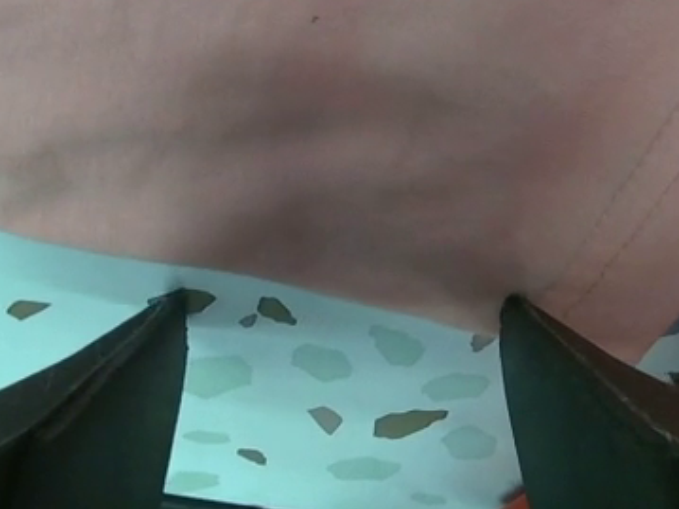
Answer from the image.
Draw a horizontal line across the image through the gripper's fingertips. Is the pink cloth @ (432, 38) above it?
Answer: Yes
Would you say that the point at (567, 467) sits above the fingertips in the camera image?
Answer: No
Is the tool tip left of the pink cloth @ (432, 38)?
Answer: Yes
